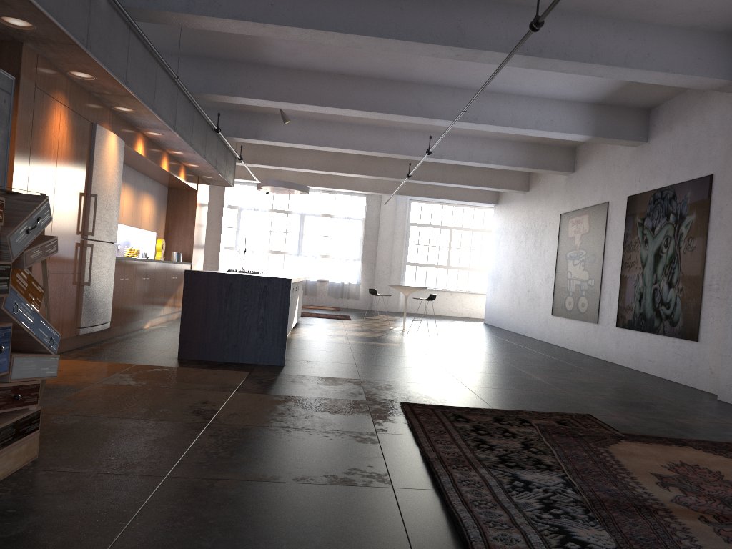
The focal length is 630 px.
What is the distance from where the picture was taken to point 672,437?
4.83m

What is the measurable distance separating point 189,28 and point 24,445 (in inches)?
252

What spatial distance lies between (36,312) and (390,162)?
1255 cm

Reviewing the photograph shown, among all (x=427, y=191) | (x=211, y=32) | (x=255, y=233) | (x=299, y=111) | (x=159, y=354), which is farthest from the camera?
(x=255, y=233)

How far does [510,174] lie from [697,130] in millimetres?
7177

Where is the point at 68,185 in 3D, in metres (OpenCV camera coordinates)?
(-3.21, -1.02, 6.28)

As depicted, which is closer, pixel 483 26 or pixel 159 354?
pixel 483 26

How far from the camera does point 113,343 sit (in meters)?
7.59

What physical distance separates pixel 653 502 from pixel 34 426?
3112mm

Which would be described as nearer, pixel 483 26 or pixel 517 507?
pixel 517 507

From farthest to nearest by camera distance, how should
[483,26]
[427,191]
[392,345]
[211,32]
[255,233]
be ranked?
[255,233], [427,191], [392,345], [211,32], [483,26]

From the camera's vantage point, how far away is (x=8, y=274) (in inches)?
106

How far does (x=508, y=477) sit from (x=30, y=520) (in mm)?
2235

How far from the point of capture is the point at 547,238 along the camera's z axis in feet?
45.4

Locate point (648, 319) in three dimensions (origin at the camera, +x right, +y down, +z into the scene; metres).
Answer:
(3.73, 0.46, 9.23)

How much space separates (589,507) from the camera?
3.03 metres

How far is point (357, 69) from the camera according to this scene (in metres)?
8.97

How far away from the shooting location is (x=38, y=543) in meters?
2.24

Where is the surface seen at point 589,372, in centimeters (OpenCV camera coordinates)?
(268, 115, 863)

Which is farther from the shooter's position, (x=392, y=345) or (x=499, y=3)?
(x=392, y=345)

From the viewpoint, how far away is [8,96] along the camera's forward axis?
4.08 meters

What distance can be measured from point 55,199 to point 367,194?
49.7ft

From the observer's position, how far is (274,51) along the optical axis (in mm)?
8526
